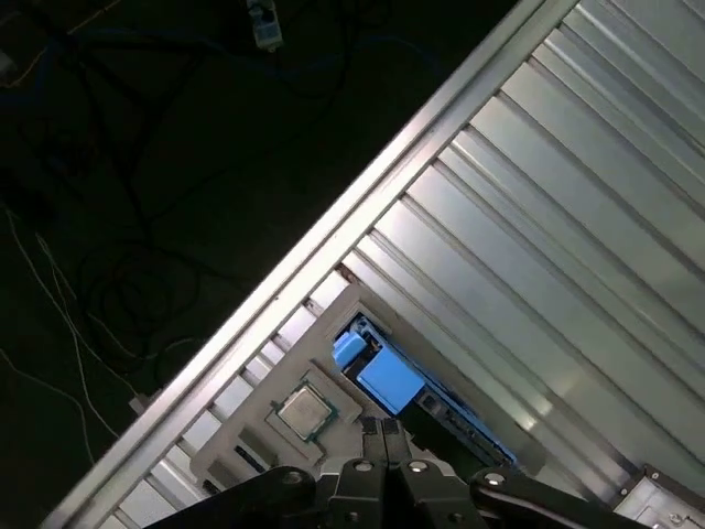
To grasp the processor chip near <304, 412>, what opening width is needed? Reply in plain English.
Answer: Approximately 35mm.
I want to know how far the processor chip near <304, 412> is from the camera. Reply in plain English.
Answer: Close to 342mm.
